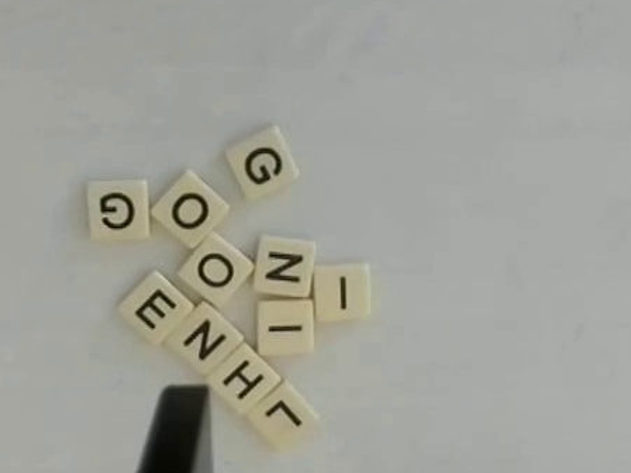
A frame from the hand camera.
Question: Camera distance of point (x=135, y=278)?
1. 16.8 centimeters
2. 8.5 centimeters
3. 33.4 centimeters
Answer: 3

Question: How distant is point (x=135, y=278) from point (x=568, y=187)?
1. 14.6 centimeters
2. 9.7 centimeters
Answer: 1

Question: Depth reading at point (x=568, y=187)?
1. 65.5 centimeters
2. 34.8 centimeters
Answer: 2

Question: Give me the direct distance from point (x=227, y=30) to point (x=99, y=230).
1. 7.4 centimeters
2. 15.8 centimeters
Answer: 1

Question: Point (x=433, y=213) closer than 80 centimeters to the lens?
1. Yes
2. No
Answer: 1

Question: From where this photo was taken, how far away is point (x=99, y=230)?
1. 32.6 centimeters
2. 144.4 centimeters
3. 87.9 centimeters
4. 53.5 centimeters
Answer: 1

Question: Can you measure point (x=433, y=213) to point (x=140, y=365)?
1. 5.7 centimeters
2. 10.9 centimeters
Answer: 2

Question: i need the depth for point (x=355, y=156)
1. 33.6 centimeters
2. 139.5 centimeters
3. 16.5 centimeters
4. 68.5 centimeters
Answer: 1

